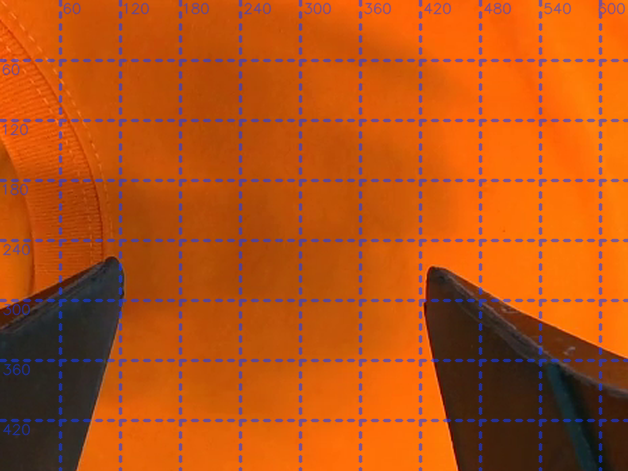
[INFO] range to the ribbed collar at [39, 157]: 14.8 cm
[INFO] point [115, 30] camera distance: 14.4 cm
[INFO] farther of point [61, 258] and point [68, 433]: point [61, 258]
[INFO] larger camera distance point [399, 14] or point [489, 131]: point [489, 131]
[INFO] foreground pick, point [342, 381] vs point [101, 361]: point [101, 361]
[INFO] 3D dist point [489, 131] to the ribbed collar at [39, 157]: 15.3 cm
